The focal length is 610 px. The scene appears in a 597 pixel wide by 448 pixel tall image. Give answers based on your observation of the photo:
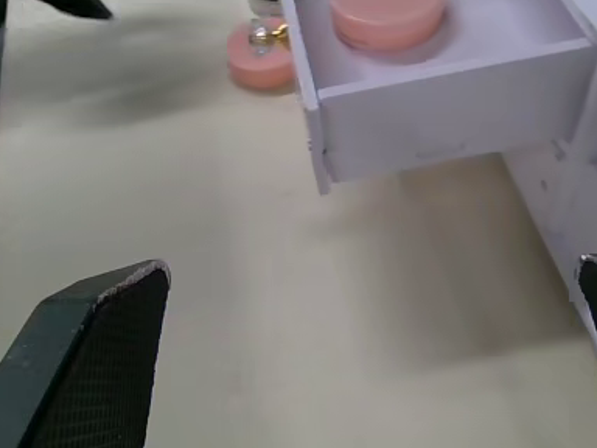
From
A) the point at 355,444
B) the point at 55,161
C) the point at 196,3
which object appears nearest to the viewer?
the point at 355,444

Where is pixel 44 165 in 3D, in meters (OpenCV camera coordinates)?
(-0.153, -0.035, 0.374)

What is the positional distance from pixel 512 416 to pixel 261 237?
14.8cm

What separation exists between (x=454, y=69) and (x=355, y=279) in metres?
0.126

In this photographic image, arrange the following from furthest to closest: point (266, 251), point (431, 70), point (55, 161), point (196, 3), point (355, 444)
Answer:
point (196, 3)
point (55, 161)
point (266, 251)
point (355, 444)
point (431, 70)

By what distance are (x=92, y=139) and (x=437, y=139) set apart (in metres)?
0.236

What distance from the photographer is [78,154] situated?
1.231ft

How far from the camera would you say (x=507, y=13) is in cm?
28.2

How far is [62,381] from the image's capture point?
6.5 cm

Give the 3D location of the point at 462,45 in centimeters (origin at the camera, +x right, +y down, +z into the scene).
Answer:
(7.4, -8.1, 27.4)

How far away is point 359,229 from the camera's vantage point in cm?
31.6

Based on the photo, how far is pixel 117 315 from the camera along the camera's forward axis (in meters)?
0.080

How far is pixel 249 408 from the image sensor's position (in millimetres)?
269

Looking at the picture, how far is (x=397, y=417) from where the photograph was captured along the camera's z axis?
0.848ft

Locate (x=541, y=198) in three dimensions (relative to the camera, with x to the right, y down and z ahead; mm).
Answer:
(113, -12, 280)

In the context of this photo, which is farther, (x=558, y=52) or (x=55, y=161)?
(x=55, y=161)

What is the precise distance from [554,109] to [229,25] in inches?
10.45

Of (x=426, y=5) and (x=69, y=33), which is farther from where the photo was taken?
(x=69, y=33)

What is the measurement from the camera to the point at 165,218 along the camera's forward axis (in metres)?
0.337

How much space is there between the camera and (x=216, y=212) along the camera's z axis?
1.098 ft

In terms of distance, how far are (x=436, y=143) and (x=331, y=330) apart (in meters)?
0.103

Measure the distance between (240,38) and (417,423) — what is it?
266 millimetres

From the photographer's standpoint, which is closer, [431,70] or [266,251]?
[431,70]
